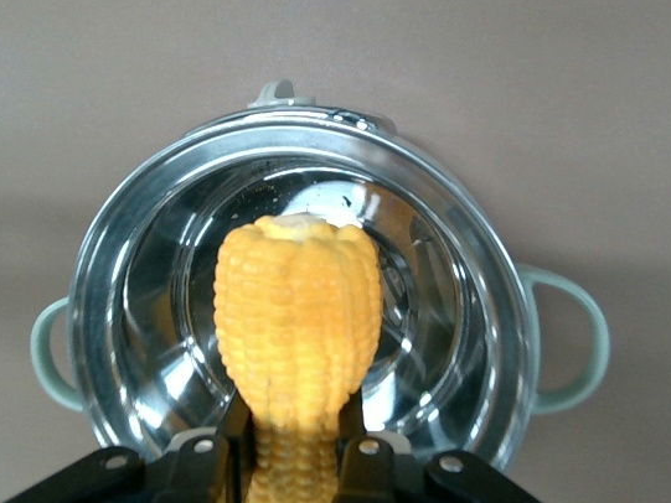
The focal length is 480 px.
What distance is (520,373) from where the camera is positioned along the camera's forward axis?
0.232 metres

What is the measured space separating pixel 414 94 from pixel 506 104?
0.063m

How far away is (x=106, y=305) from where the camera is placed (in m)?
0.254

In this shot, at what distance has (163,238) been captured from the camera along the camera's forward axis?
26.1 cm

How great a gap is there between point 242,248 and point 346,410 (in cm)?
5.5

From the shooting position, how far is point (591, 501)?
0.366 m

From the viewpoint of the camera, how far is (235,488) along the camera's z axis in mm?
127

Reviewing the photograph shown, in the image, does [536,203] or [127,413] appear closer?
[127,413]

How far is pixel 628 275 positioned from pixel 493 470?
0.283 metres

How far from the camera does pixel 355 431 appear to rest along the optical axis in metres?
0.128

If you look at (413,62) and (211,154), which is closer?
(211,154)

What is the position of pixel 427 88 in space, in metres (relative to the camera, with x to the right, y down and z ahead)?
(0.065, -0.115, 0.334)

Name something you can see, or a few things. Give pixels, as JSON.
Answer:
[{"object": "pot", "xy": [181, 374]}]

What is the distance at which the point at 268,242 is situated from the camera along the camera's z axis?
0.428ft

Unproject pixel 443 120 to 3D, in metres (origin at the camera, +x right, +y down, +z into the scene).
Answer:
(0.076, -0.092, 0.336)

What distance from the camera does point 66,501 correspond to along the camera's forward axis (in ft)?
0.322

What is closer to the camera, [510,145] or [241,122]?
[241,122]

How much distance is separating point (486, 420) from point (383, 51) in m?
0.248
